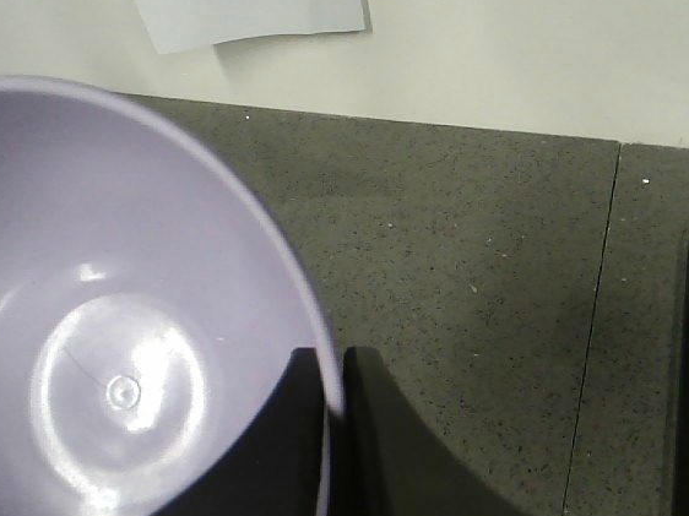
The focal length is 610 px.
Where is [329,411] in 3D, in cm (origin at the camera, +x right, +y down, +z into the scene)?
(-0.2, 2.5, 9.9)

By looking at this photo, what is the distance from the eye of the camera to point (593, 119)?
1.882ft

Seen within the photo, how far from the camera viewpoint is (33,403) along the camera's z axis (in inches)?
6.36

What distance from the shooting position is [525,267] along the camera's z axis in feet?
1.704

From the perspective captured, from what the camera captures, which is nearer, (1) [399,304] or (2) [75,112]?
(2) [75,112]

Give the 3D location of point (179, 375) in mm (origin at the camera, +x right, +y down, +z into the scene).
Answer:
(-43, 31, 159)

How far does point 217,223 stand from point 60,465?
79mm

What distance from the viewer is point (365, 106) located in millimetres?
662

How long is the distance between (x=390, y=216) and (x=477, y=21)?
0.191 metres

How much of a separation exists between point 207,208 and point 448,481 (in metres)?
0.086

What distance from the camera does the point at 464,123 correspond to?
0.632 meters

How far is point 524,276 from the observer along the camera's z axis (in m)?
0.515

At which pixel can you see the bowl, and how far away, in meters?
[106,335], 0.161 meters

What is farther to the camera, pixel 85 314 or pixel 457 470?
pixel 85 314

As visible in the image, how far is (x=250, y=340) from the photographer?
14.7cm

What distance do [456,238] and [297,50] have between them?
0.266 metres

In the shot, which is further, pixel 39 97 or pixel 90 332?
pixel 90 332

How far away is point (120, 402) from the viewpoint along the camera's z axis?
0.159 meters
